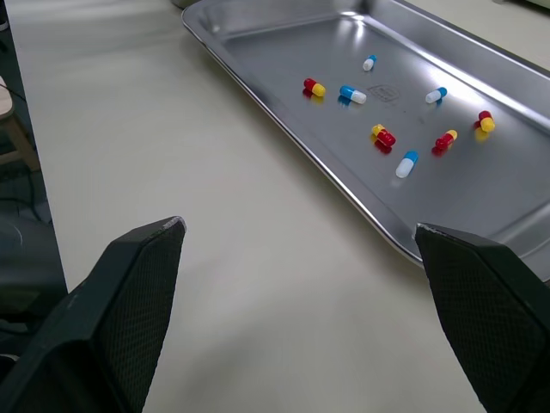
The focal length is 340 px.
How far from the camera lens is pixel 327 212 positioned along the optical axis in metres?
0.173

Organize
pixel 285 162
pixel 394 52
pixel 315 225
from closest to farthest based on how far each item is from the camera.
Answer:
pixel 315 225 → pixel 285 162 → pixel 394 52

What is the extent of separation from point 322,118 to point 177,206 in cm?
11.8

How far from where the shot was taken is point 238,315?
135 mm

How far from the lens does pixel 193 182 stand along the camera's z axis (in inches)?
7.13

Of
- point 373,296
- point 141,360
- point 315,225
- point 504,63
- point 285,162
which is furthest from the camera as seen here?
point 504,63

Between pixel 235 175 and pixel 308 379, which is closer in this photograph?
pixel 308 379

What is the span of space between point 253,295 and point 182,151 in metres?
0.100

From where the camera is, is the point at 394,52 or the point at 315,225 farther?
the point at 394,52

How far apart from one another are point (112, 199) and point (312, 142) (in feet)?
0.352

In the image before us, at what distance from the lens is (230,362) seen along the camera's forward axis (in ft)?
0.394

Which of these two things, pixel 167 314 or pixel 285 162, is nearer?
pixel 167 314

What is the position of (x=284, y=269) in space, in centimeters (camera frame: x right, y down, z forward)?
(0.4, 2.8, 15.0)

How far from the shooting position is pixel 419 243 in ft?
0.334

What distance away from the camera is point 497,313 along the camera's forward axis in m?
0.066

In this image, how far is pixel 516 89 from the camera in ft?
0.835

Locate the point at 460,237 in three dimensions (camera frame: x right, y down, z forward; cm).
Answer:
(4.6, 0.7, 8.2)

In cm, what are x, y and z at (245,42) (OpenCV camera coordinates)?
(-2.6, -14.4, 29.1)

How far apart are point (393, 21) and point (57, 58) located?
0.986 feet

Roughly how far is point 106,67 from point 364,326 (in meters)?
0.255

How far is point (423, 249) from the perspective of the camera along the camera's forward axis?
9.9cm

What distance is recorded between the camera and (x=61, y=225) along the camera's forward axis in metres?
0.157
